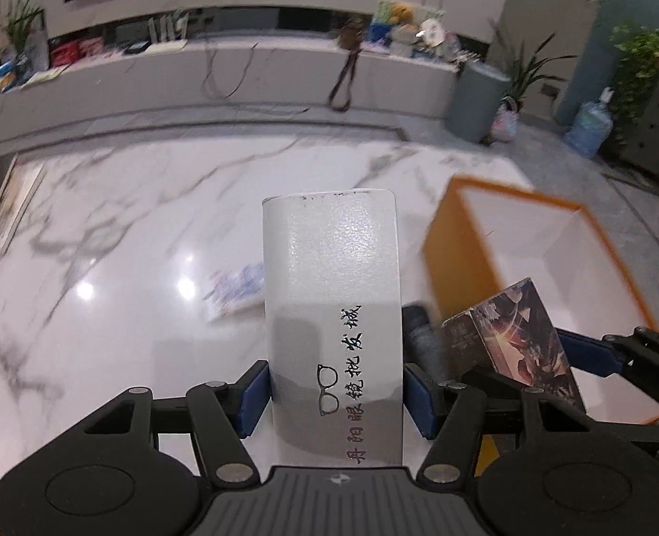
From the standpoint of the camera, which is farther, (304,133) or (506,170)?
(304,133)

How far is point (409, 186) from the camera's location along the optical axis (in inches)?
21.48

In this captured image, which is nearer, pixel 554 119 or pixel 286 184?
pixel 286 184

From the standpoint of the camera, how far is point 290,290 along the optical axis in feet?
0.446

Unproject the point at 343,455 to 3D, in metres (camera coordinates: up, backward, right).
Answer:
(-0.072, -0.124, 0.005)

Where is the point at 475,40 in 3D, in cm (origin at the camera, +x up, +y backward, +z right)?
(137.4, -166.8, 85.3)

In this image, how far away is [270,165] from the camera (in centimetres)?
53.5

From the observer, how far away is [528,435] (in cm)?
6.5

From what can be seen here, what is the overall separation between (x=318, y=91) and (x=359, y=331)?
1755mm

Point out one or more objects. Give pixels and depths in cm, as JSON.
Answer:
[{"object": "white case", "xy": [333, 301], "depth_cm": 13.3}]

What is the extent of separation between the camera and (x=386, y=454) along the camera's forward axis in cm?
12.2

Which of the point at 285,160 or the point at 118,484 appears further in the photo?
the point at 285,160

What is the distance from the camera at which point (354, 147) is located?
0.605 metres

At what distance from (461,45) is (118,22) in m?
1.958

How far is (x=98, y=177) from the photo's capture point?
1.571 ft

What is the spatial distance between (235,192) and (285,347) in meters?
0.389

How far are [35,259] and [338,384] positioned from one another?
465 mm

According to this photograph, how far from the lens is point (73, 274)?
1.152 feet
